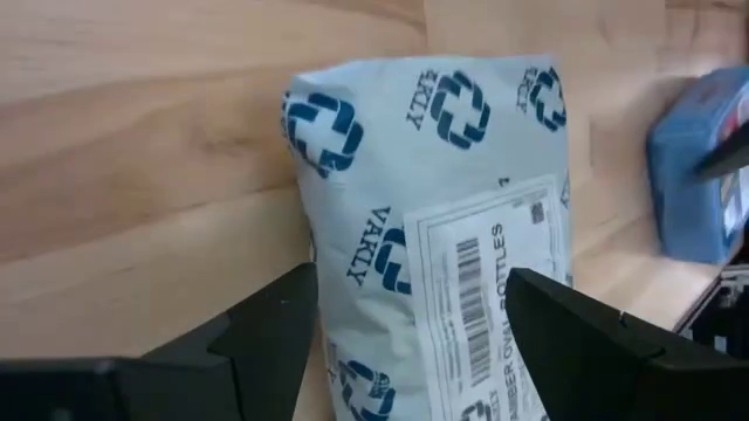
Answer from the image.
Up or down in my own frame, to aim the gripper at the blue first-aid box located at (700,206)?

Down.

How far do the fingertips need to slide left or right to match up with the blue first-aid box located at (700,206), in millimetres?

277 mm to the right.

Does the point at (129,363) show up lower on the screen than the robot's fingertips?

Yes.

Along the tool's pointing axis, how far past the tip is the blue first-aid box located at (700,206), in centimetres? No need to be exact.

22 cm.

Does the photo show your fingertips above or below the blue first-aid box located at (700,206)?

Below.

